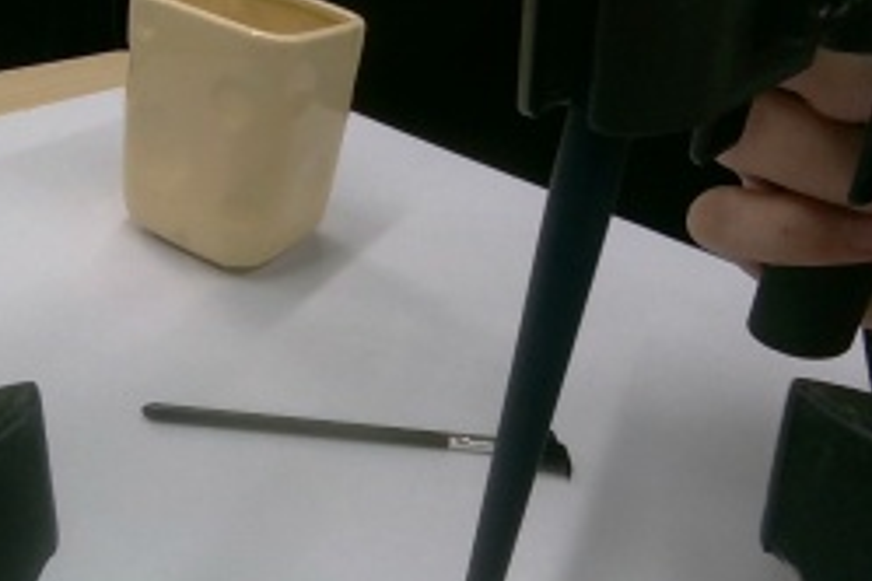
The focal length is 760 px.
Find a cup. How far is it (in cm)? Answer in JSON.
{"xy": [243, 50], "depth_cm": 29.3}
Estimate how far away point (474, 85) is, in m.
0.862
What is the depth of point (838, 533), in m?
0.079
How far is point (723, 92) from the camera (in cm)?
7.8
